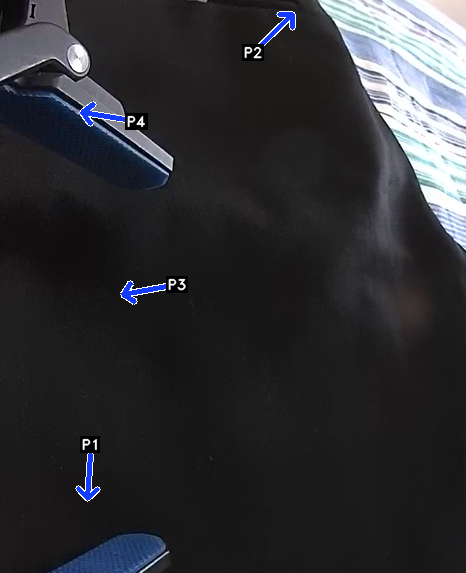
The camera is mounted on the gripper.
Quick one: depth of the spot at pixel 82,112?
Somewhere near 80 millimeters.
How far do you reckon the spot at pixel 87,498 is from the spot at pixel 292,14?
Roughly 242 millimeters in a straight line.
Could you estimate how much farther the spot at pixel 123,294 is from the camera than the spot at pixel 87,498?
That's about 27 millimeters.
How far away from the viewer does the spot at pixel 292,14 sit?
Looks like 200 millimeters.
